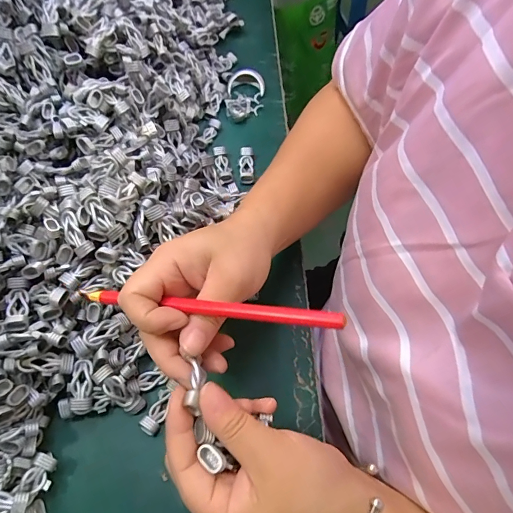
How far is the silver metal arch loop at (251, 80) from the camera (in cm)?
47.3
